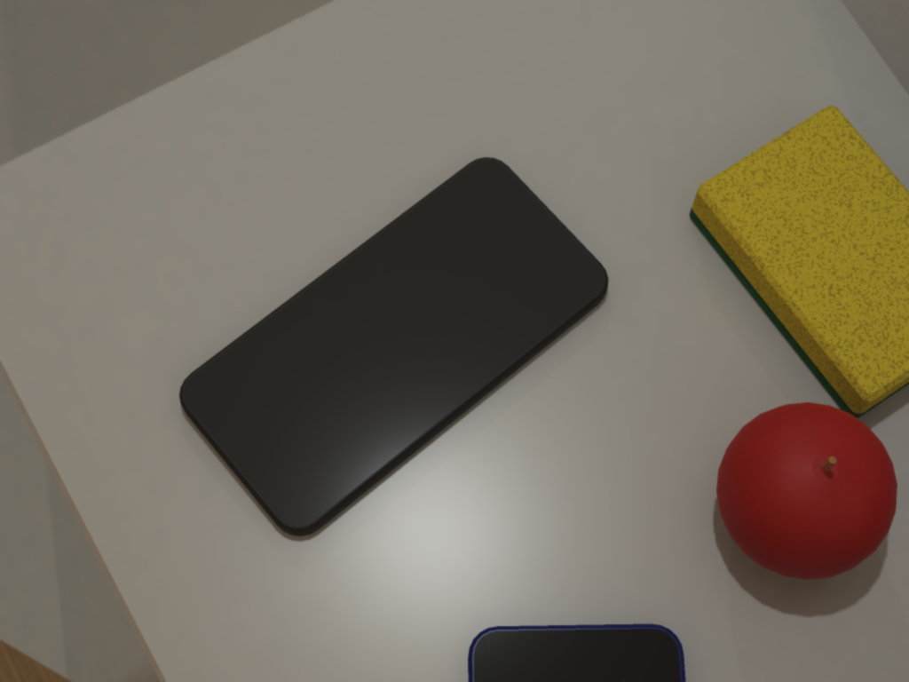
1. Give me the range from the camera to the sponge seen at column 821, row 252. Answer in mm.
558
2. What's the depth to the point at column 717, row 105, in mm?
608
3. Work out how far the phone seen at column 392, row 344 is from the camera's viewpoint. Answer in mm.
562
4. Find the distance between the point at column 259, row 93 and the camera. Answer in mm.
609
